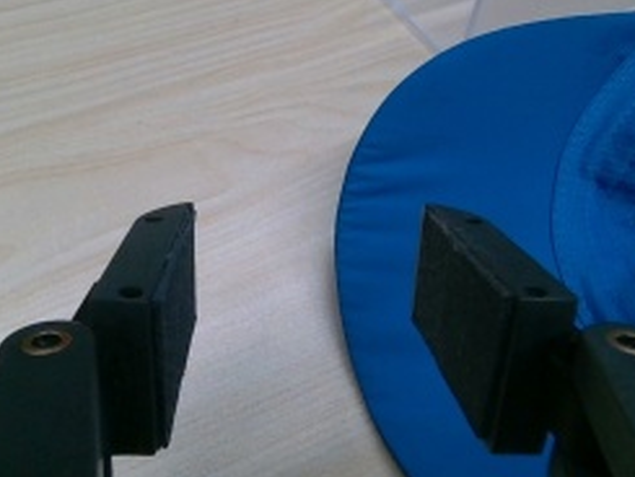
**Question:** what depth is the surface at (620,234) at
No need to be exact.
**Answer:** 7 in

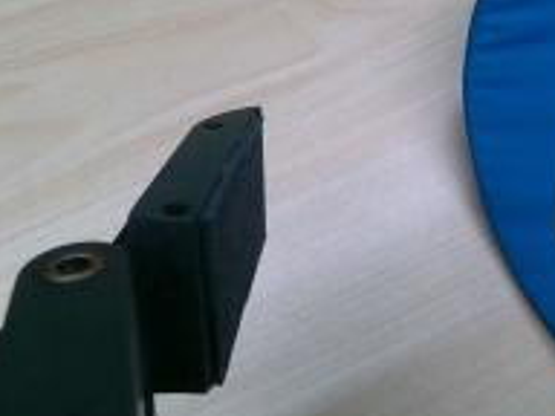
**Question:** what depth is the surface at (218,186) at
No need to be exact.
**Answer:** 3 in

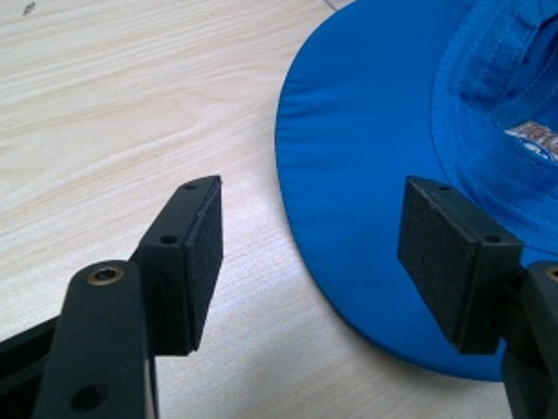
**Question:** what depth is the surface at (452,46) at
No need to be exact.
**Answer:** 7 in

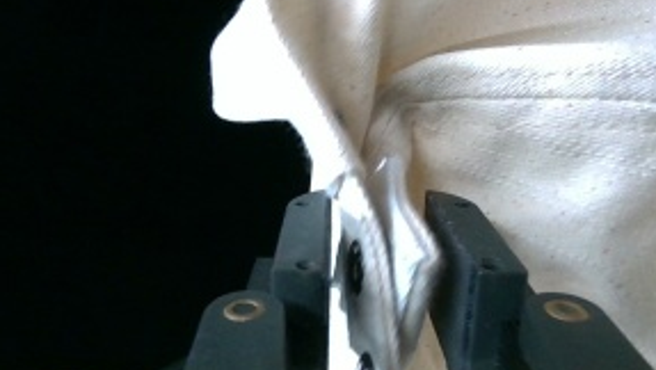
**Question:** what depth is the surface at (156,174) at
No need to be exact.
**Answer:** 42 in

